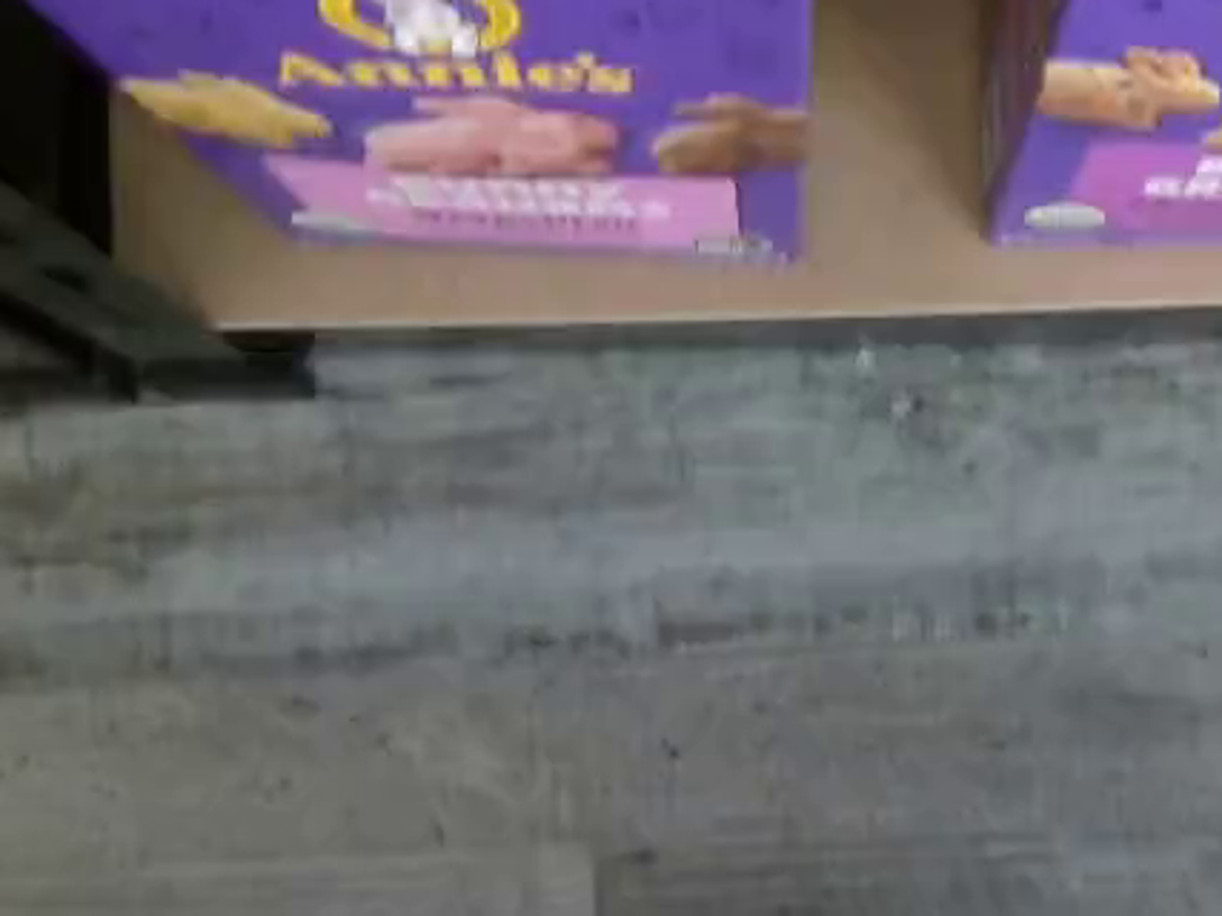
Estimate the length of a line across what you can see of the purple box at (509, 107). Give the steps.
Physical size ≈ 13.6 cm
Endpoints: (147, 107), (808, 107)
Size in pixels = 808 - 147 = 661 px
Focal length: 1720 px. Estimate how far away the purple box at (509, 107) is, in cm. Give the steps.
Depth = focal length * physical size / size in pixels = 1720 * 13.6 / 661 = 35.4 cm
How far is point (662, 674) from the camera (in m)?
0.54
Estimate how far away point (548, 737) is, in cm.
53.6
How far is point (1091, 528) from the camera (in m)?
0.54
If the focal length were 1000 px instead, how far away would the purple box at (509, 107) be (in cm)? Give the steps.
Depth = focal length * physical size / size in pixels = 1000 * 13.6 / 661 = 20.6 cm
